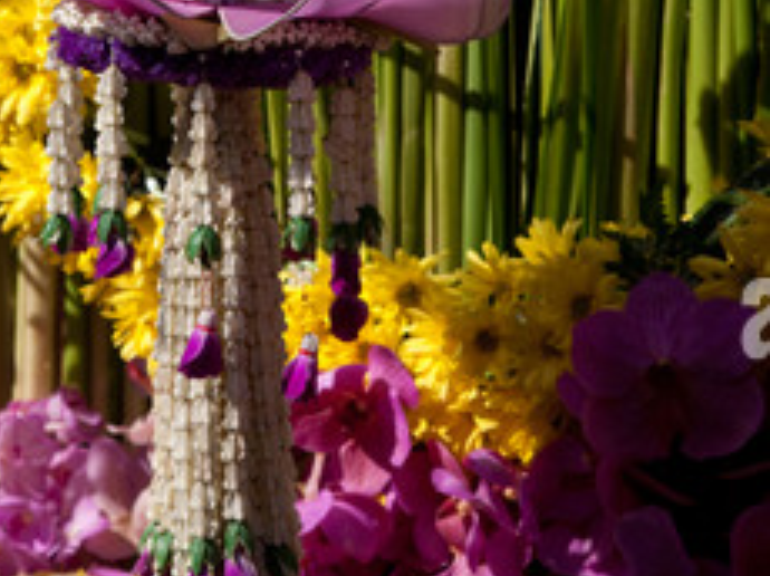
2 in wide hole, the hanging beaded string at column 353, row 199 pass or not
Yes
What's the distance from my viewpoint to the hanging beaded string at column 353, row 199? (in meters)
That's 1.630 m.
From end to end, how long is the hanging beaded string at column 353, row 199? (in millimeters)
I make the hanging beaded string at column 353, row 199 about 144 mm.
